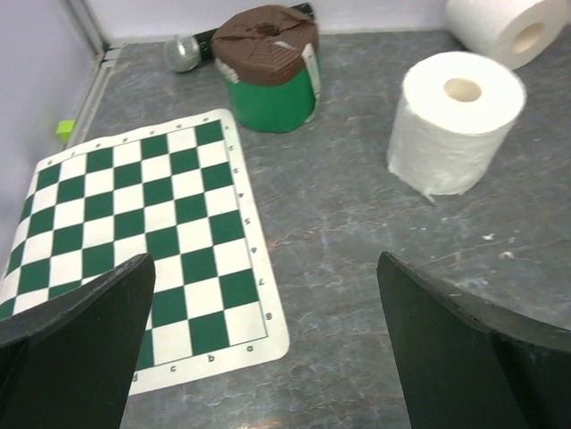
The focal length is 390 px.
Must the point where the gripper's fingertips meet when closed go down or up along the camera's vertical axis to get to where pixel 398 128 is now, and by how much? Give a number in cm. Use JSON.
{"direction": "up", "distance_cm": 11.0}

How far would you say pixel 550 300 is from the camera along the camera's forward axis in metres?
0.37

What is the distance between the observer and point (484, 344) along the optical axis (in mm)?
78

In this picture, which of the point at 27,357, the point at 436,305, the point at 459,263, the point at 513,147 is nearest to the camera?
the point at 27,357

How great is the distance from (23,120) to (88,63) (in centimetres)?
19.4

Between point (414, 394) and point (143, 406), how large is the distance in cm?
30.8

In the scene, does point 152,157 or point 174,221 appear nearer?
point 174,221

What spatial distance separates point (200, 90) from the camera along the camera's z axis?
55.3 cm

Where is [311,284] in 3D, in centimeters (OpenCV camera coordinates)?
(2.6, 7.1, 39.4)

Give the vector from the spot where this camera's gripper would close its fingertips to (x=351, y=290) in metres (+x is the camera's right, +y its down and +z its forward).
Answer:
(0.074, 0.057, 0.239)

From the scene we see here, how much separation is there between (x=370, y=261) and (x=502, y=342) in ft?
1.10

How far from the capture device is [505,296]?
376mm

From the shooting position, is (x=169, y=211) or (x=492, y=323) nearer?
(x=492, y=323)

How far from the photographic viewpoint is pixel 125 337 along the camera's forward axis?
11.5 centimetres

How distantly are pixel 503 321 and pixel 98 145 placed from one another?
53.4 centimetres

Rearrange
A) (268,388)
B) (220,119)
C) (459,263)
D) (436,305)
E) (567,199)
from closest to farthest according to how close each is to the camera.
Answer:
(436,305)
(268,388)
(459,263)
(567,199)
(220,119)

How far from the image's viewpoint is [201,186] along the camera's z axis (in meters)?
0.47

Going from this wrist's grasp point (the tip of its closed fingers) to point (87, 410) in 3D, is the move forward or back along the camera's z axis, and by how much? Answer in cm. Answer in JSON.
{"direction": "back", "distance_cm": 5.7}

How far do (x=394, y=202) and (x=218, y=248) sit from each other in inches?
7.99

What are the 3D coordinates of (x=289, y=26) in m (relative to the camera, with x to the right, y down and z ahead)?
(0.004, -0.212, 0.435)

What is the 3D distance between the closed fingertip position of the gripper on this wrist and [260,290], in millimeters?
252

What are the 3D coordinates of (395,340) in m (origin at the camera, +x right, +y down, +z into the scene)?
(0.037, 0.042, 0.131)

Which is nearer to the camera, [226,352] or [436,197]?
[226,352]

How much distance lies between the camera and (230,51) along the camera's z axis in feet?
1.39

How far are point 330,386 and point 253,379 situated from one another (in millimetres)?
70

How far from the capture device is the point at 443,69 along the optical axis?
1.296 feet

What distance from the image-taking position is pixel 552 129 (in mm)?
475
